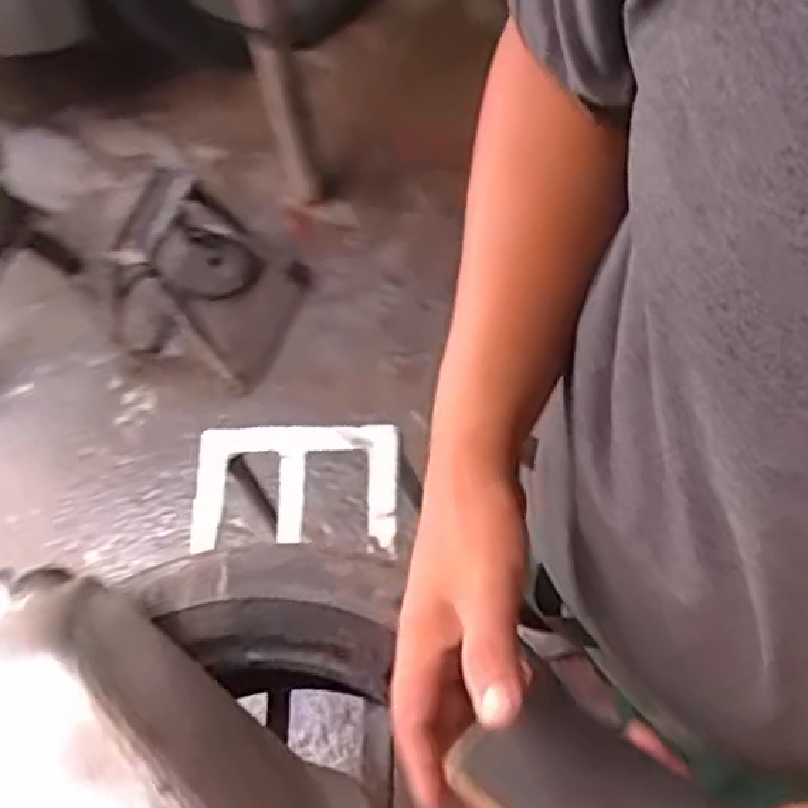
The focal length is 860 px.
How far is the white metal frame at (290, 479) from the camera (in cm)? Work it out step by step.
Opposite edges: (193, 492), (404, 492)
Real size: about 21.9 cm
Size in pixels = 404 - 193 = 211 px
Distance from the camera = focal length * real size / size in pixels = 860 * 21.9 / 211 = 89.3 cm
